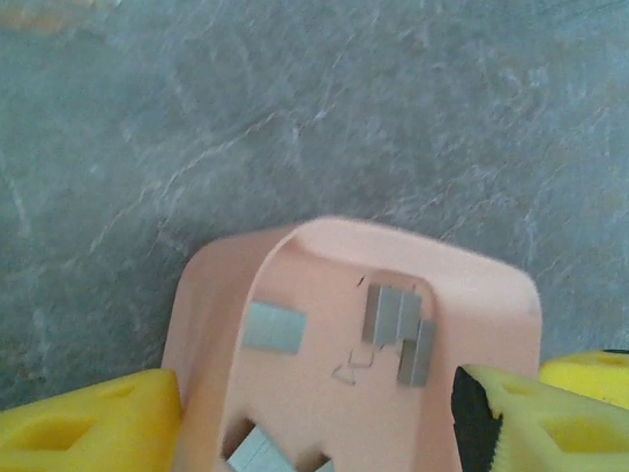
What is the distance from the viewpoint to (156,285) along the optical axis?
117mm

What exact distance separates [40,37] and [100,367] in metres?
0.077

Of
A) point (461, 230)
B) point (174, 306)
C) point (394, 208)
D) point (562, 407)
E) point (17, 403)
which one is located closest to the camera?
point (562, 407)

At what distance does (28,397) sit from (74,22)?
85mm

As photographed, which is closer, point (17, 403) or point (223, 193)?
point (17, 403)

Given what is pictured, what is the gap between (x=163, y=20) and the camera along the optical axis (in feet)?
0.376

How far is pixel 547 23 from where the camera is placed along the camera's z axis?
0.265 meters

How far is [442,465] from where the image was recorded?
18.8 centimetres

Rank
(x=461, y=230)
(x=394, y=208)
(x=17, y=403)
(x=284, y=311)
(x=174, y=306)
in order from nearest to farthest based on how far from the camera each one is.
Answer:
1. (x=17, y=403)
2. (x=174, y=306)
3. (x=284, y=311)
4. (x=394, y=208)
5. (x=461, y=230)

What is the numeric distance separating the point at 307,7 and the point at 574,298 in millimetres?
267

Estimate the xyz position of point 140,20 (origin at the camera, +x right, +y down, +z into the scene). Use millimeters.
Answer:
(-44, -54, 111)

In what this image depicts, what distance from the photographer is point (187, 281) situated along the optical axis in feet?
0.385

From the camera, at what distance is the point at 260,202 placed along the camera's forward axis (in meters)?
0.137

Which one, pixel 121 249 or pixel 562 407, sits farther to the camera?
pixel 121 249

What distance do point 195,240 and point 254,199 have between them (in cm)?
2.2

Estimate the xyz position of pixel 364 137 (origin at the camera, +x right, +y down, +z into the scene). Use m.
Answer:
(0.018, -0.036, 0.166)

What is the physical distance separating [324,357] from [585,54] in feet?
0.953

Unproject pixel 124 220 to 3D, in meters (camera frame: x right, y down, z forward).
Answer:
(-0.047, -0.004, 0.111)

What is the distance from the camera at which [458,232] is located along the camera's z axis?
0.210 m

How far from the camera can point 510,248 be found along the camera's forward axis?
244mm

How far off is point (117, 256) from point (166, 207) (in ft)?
0.058

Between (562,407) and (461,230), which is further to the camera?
(461,230)

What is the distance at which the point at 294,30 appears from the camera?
0.143m
